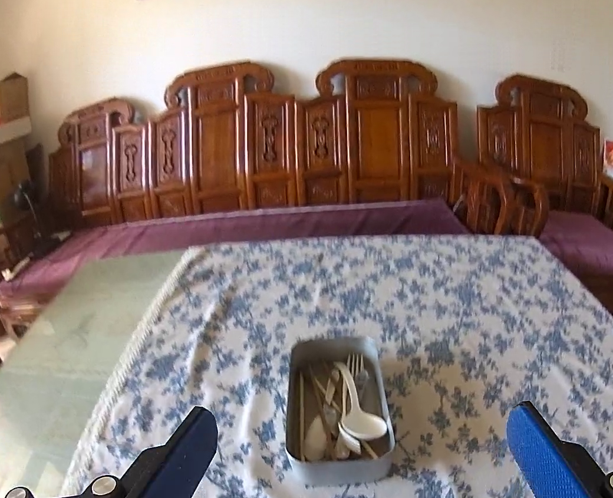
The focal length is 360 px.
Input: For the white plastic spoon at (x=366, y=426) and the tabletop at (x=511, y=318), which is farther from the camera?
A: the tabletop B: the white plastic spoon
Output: A
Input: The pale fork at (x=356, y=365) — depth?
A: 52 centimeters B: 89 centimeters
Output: A
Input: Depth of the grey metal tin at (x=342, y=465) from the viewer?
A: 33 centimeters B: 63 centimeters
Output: A
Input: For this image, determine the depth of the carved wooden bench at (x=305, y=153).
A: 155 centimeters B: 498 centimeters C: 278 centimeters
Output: A
